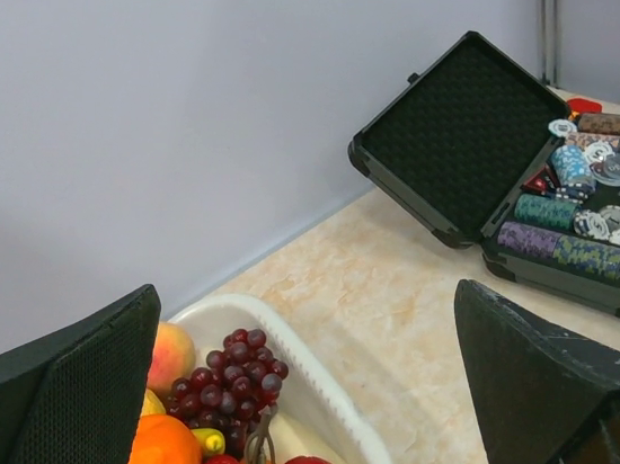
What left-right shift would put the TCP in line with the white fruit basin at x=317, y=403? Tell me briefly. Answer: Close to 0.6 cm right.
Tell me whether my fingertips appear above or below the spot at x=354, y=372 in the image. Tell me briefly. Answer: In the image, the fingertips are above the spot at x=354, y=372.
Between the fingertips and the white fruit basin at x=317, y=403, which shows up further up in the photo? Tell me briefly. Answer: In the photo, the fingertips appear further up.
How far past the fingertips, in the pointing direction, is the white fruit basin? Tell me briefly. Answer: 7.8 cm from the fingertips.
